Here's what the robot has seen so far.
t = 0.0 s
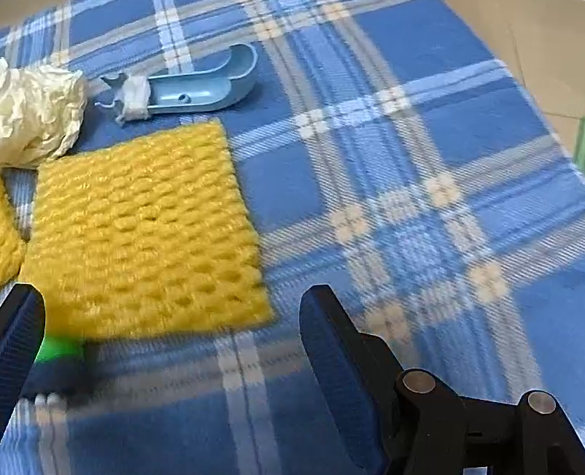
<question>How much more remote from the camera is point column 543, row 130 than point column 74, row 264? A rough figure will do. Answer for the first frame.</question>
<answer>4cm</answer>
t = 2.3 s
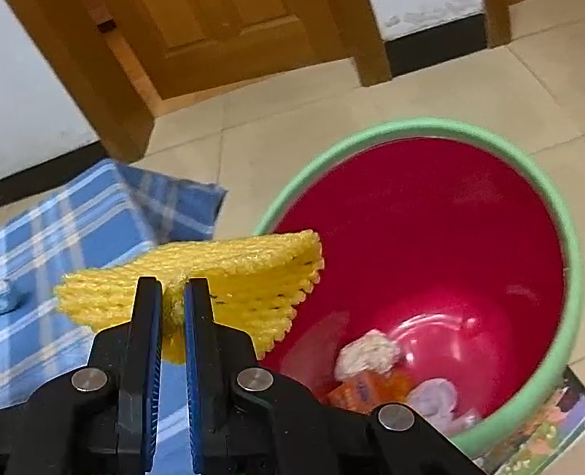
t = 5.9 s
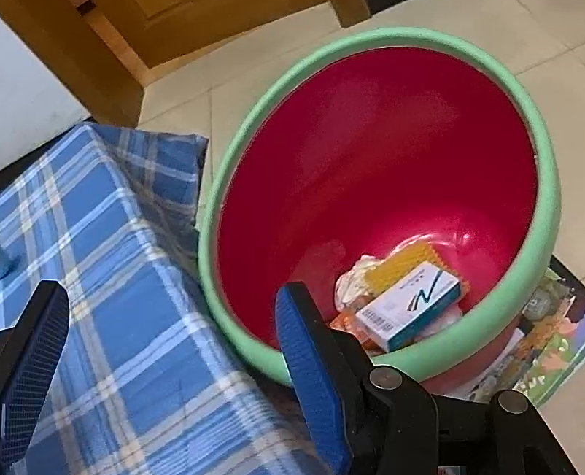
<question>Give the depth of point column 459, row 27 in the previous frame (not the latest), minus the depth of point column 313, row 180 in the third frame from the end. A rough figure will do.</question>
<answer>103cm</answer>
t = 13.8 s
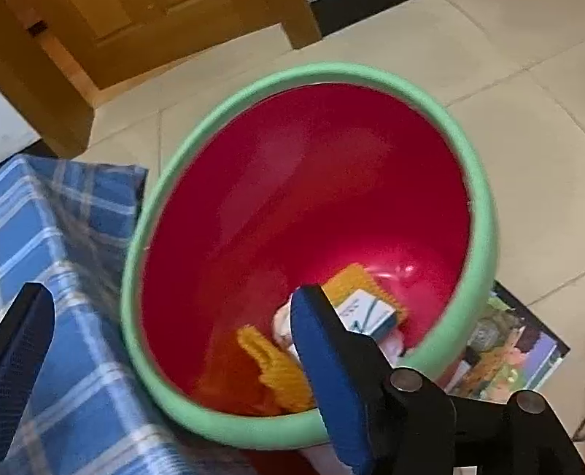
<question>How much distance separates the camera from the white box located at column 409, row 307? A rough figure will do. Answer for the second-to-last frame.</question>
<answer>38cm</answer>
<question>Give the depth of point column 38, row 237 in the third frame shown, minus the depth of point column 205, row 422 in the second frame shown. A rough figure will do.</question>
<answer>28cm</answer>
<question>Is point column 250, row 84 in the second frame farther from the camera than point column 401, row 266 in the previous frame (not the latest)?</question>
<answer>yes</answer>
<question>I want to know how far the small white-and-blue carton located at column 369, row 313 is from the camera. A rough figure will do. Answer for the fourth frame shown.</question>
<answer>40cm</answer>
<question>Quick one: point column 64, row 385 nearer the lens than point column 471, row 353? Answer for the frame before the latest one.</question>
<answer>no</answer>
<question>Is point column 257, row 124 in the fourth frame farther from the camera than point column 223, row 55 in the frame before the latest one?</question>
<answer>no</answer>
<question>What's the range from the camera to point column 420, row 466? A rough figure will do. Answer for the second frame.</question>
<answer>6cm</answer>
